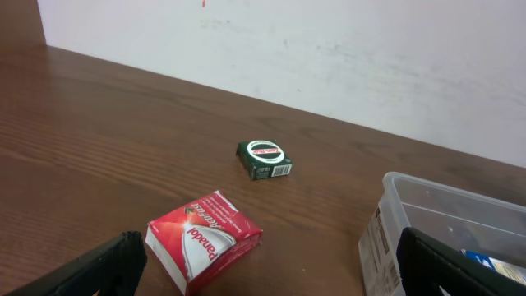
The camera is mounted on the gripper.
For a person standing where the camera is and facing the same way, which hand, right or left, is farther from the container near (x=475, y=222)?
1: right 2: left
2
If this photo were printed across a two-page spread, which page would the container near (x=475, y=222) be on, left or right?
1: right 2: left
1
